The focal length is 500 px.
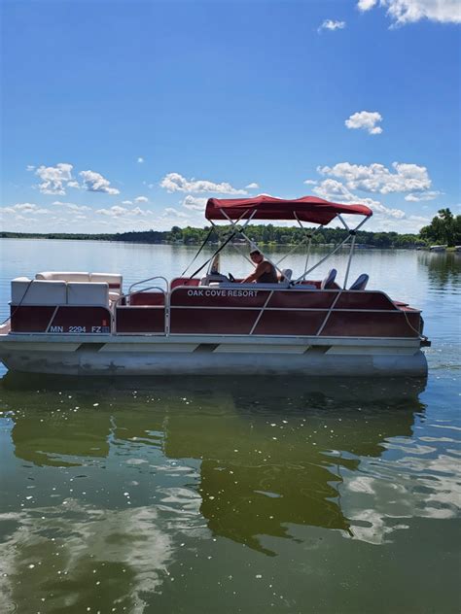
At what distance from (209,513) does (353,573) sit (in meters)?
1.39

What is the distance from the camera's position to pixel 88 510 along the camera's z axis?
4.64m

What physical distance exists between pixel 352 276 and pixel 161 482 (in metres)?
32.3

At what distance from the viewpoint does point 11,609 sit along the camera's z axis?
11.2ft

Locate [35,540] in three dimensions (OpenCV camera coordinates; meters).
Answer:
(-1.61, 1.93, 4.17)

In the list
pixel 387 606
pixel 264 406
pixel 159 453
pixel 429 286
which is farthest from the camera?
pixel 429 286

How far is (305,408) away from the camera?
755 cm

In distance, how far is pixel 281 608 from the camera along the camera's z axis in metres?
3.53

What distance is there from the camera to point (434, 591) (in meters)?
3.72

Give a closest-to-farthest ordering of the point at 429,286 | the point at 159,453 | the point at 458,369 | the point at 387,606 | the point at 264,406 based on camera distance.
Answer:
the point at 387,606, the point at 159,453, the point at 264,406, the point at 458,369, the point at 429,286

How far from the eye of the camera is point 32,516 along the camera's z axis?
452 centimetres

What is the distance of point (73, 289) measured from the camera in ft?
27.0

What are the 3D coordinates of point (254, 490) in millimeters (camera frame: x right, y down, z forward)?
(242, 1859, 5113)

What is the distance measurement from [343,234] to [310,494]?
5892mm

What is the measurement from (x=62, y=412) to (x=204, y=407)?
201 centimetres

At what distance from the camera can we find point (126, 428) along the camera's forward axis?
663cm

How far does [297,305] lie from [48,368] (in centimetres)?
433

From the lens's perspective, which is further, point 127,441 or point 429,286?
point 429,286

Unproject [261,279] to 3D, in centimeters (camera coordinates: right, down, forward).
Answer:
(54, -49, 888)

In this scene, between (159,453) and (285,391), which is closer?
(159,453)

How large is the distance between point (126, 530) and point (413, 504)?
271 cm

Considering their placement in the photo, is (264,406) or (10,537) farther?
(264,406)

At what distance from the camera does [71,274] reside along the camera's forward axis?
9.51 metres
